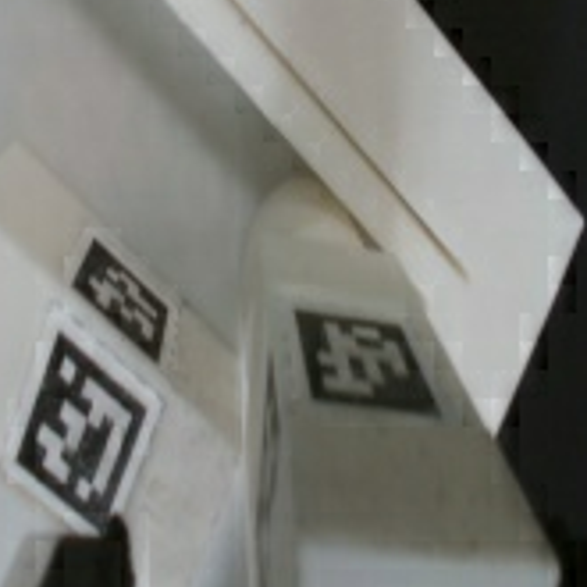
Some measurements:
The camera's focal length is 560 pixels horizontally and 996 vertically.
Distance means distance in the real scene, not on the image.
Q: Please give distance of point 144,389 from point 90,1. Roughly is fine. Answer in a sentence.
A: Measured point to point, point 144,389 and point 90,1 are 0.05 metres apart.
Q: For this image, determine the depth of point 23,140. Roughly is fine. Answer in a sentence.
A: Point 23,140 sits 0.14 metres from the camera.
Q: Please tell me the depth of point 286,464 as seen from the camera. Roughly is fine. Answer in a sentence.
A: Point 286,464 has a depth from the camera of 0.07 metres.
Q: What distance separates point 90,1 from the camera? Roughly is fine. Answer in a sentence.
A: The estimated depth of point 90,1 from the camera is 0.13 metres.
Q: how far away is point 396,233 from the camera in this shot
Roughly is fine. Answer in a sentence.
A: Point 396,233 lies at roughly 0.12 metres from the camera.
